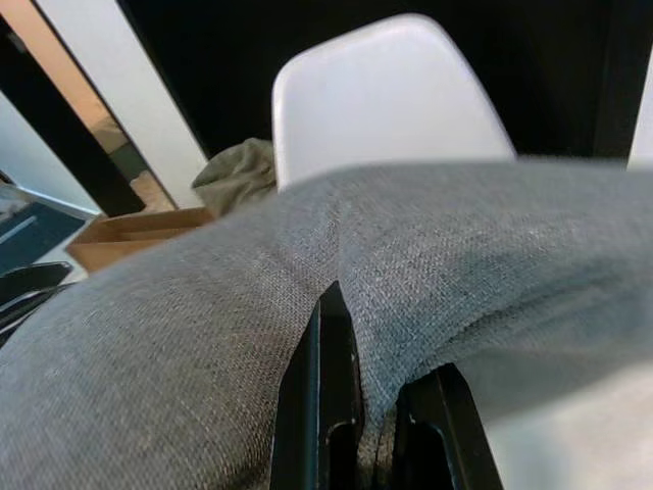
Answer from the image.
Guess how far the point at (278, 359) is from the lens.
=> Maybe 0.090 meters.
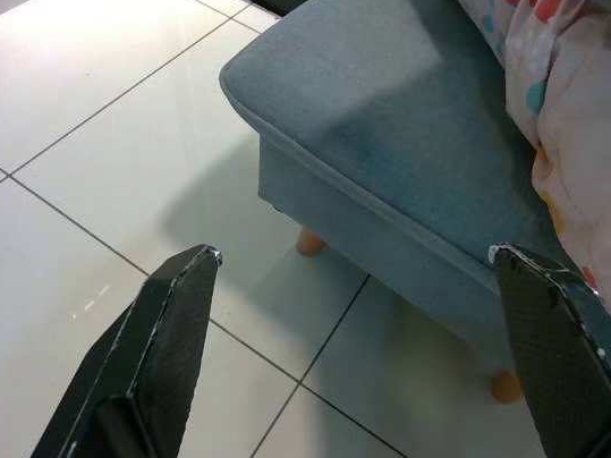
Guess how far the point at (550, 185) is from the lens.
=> Maybe 0.304 meters.
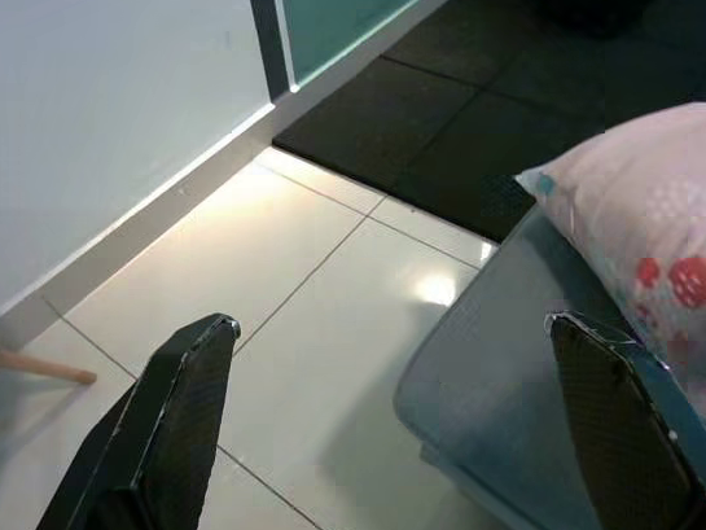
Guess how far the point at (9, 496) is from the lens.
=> Maybe 0.807 meters.
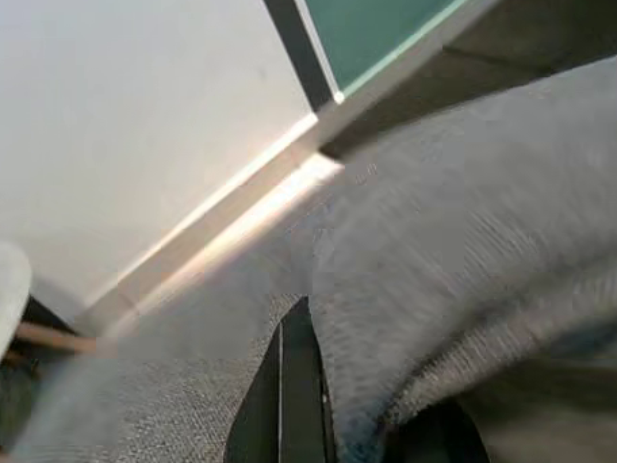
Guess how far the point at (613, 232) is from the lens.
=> Maybe 0.076 meters.
